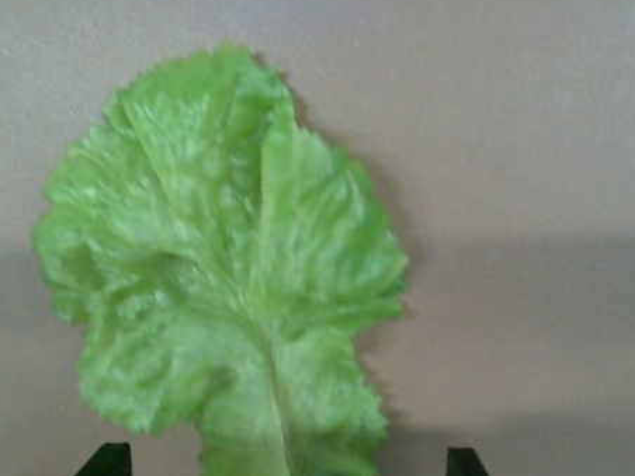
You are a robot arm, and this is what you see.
how much do i slide the jaws over and up or down so they're lined up on the lettuce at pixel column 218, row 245 left by 1.0in; up by 2.5in
How far away does the lettuce sit from the point where this was shot? 6.9in
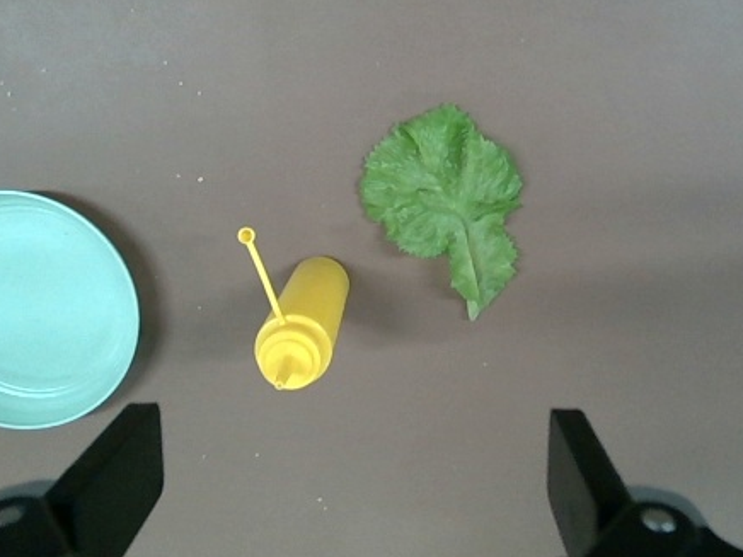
how much do i slide the jaws over and up or down so they're lined up on the green lettuce leaf right by 1.7in; up by 0.7in
How far away does the green lettuce leaf sit from the point where this was shot? 20.5in
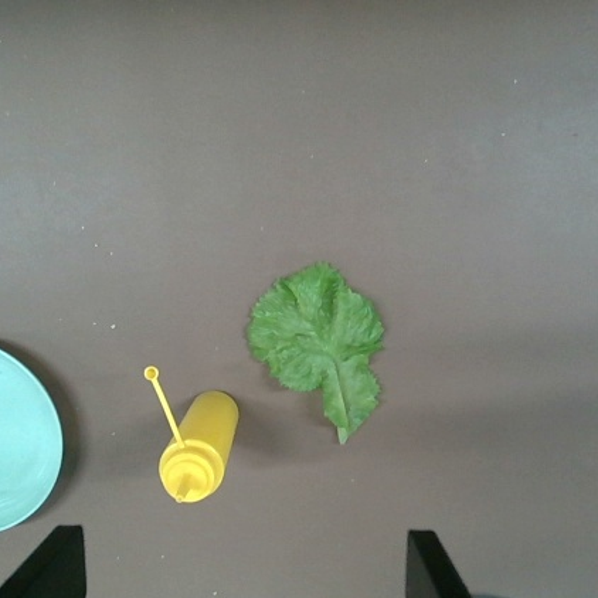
how much do i slide the jaws over and up or down so they're lined up on the leaf right by 1.6in; up by 1.1in
How far away does the yellow squeeze bottle sit from the point where this was shot? 15.5in
